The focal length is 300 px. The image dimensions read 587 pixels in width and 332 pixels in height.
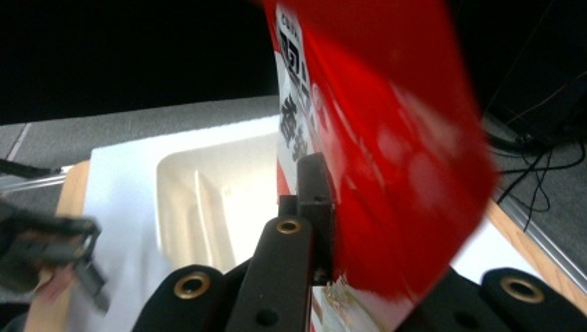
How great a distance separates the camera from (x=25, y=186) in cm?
121.2

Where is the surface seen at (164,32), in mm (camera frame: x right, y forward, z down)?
(-473, 1103, -496)

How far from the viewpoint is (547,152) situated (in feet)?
4.556

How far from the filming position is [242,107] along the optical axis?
1.578 m

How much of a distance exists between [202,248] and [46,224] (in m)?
0.156

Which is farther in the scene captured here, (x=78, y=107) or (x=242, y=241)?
(x=78, y=107)

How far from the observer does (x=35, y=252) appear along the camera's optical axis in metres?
0.212

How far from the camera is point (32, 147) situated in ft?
4.473

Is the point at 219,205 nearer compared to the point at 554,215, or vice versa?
the point at 219,205

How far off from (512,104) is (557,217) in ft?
1.591

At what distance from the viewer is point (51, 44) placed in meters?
1.013

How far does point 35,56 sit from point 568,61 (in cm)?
186.9

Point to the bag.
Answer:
(386,151)

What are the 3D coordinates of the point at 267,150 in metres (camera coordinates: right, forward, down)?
(-0.030, 0.376, -0.021)

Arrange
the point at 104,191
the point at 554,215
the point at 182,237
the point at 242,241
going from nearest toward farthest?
the point at 182,237, the point at 242,241, the point at 104,191, the point at 554,215

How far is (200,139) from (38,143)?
136.7 centimetres

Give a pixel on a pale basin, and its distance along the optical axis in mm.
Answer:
(208,201), 372 mm

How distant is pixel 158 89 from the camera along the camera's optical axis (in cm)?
127.9

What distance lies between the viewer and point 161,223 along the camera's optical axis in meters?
0.277
